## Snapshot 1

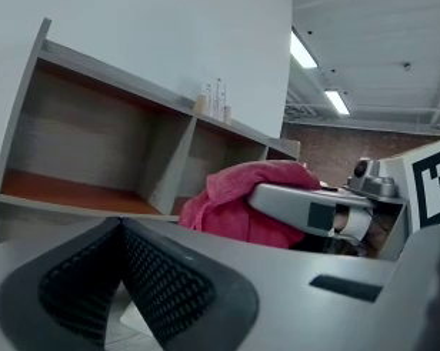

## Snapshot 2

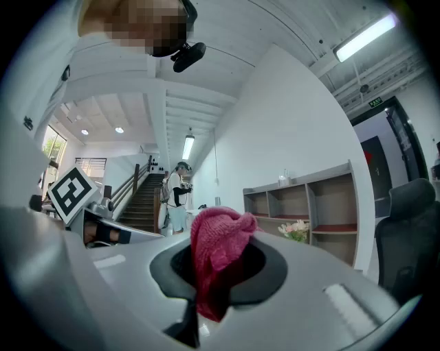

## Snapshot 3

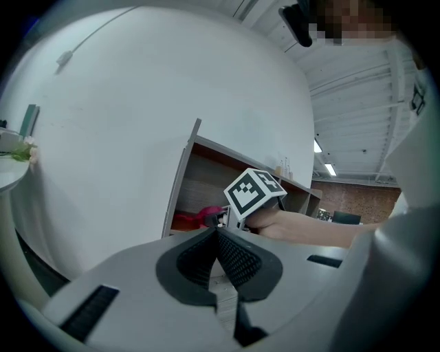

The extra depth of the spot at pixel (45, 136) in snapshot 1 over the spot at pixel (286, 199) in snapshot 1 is 117 millimetres.
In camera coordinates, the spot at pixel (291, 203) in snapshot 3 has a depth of 533 millimetres.
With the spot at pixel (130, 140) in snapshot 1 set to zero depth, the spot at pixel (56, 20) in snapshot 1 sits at -208 millimetres.
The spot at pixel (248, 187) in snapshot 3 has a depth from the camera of 163 millimetres.
